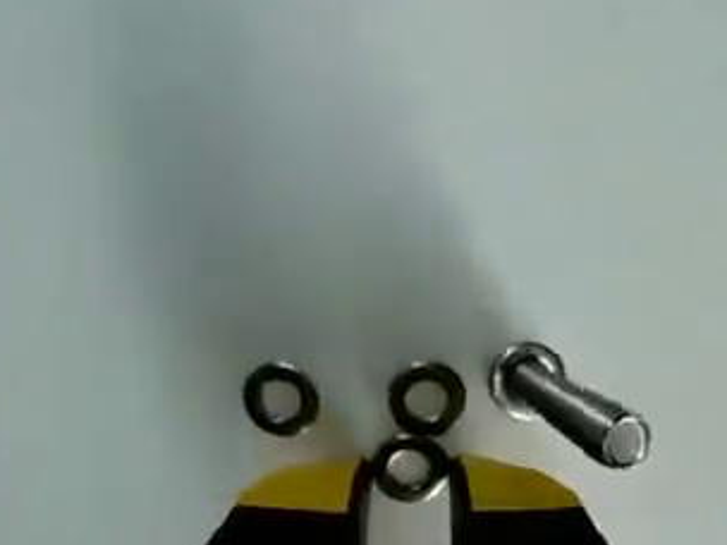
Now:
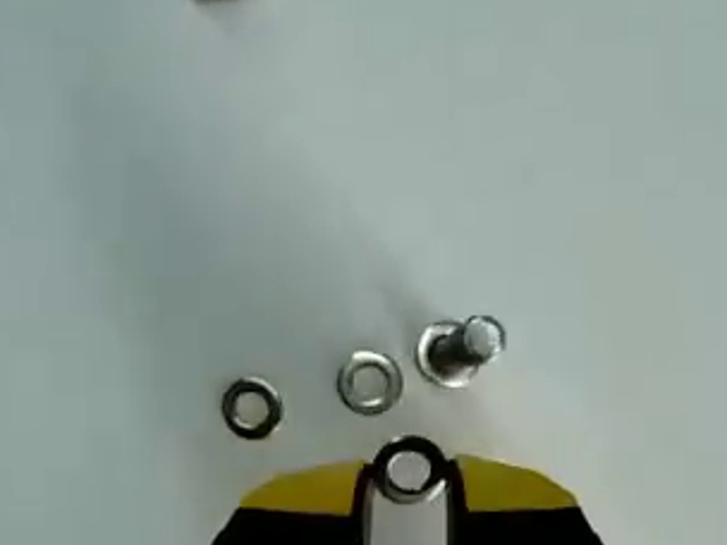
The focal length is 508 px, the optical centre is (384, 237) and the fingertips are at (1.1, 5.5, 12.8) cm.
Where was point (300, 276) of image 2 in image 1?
[363, 255]
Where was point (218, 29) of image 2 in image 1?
out of view
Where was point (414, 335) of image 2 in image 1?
[491, 355]
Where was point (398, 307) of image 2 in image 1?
[476, 319]
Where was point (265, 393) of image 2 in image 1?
[299, 383]
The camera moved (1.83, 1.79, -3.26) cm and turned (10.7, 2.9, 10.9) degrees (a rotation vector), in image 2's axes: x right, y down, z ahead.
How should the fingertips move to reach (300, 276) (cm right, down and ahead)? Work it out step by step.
In image 1: (363, 255)
Lens distortion: small
Without the rotation = (363, 255) rotated by (-10.7, -2.9, -10.9) degrees = (349, 358)
Disparity in y = 358 - 276 = 82 px
Pixels from centre = 358 - 237 = 121 px
Depth = (focal length · move down - pixels from centre · move ahead) / disparity = (508 · 1.79 - 121 · (-3.26)) / 82 = (909.32 - (-394.46)) / 82 = 1303.78 / 82 = 15.9 cm
Right of the camera = (x - centre x) · depth / focal length = (300 - 384) · 15.9 / 508 = -2.6 cm
Down from the camera = (y - centre y) · depth / focal length = (276 - 237) · 15.9 / 508 = 1.2 cm
From the fingertips = (right, down, depth) - fingertips = (-2.6, 1.2, 15.9) - (1.1, 5.5, 12.8) = (-3.7, -4.3, 3.1) cm
Would the fingertips close on that exact spot? no
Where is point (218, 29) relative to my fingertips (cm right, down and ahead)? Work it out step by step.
In image 1: out of view, so can't triangulate
Depth by eye ≈ 18.7 cm
Right of the camera ≈ -6.8 cm
Down from the camera ≈ -8.5 cm
From the fingertips = (right, down, depth) - fingertips = (-6.8, -8.5, 18.7) - (1.1, 5.5, 12.8) = (-7.9, -14.0, 5.9) cm
Would the fingertips close on that exact spot? no
